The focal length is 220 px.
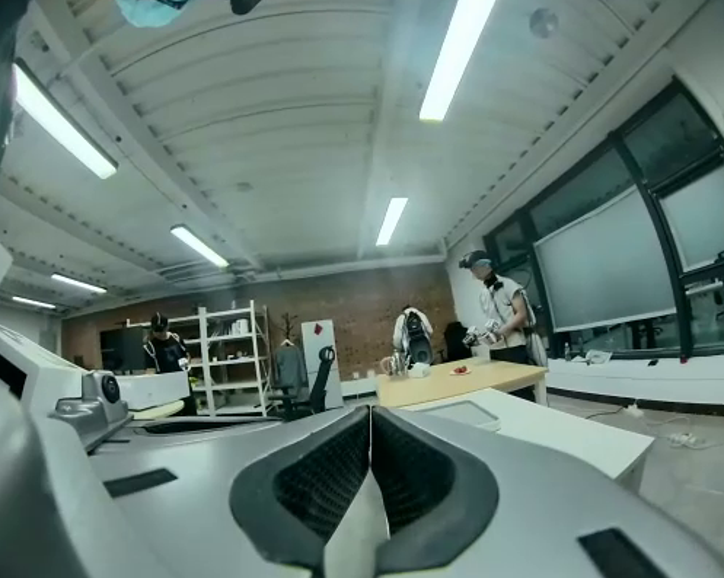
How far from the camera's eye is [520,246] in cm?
281.7

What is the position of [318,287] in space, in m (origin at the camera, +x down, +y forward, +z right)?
(-0.032, 4.213, -0.845)

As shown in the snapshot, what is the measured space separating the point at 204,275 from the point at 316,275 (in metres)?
2.086

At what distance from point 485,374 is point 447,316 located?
10.409ft

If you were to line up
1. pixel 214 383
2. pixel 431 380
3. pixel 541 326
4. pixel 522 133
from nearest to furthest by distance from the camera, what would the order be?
pixel 431 380 → pixel 522 133 → pixel 541 326 → pixel 214 383

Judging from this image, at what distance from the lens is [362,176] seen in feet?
7.604

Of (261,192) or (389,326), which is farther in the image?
(389,326)

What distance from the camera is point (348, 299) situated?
4201 millimetres

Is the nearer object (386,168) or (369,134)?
(369,134)

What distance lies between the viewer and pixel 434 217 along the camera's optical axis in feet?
11.170

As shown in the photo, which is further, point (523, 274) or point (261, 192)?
point (523, 274)

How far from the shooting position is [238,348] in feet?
12.204

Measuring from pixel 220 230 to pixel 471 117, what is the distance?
3.037m

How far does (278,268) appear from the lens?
3.985 meters

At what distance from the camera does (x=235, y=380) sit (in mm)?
3650

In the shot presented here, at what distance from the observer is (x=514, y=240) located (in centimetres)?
292.7

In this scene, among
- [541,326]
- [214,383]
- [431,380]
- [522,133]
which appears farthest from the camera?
[214,383]

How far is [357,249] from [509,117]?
3.133 metres

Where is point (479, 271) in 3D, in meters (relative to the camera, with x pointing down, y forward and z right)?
(-0.147, 1.612, 0.935)

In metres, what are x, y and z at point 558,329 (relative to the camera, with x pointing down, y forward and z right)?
(0.491, 2.167, 2.487)

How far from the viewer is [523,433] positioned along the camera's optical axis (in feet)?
1.504

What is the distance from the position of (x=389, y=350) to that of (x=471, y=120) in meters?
3.651

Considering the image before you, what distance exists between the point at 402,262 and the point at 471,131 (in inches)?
105.53
